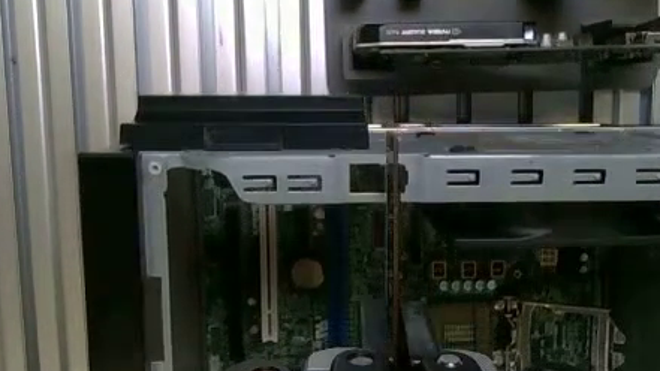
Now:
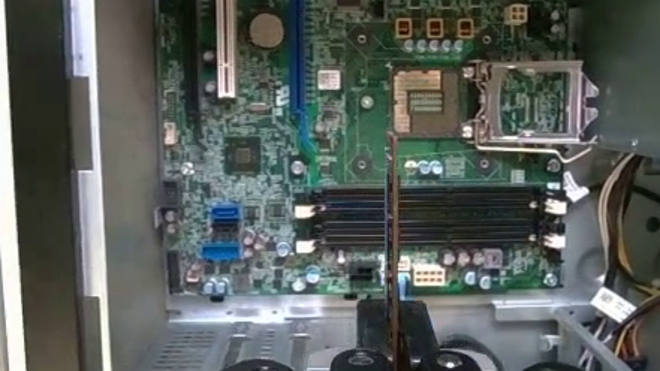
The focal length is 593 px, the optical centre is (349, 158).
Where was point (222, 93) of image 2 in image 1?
[265, 337]
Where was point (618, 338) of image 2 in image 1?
out of view
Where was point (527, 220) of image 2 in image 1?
out of view
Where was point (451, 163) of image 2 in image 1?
out of view
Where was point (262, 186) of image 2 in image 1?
out of view
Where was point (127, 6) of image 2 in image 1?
[179, 277]
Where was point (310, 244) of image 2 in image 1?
out of view
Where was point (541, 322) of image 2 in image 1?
out of view
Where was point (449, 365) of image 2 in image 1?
on the gripper
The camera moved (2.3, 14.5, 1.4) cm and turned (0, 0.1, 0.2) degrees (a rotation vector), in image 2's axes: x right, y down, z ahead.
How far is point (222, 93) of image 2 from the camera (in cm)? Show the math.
In image 1: (265, 337)
Lens distortion: small
With the camera's turn undone = (265, 337) rotated by (0, -0.1, -0.2) degrees = (265, 337)
Shift in y = 337 - 93 = 244 px
Pixels from centre = 337 - 158 = 179 px
Depth = (focal length * move down - pixels from centre * move ahead) / shift = (593 * 14.5 - 179 * 1.4) / 244 = (8598.5 - 250.6) / 244 = 8347.9 / 244 = 34.2 cm
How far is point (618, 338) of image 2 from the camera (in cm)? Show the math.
In image 1: out of view, so can't triangulate
Depth: about 35.0 cm
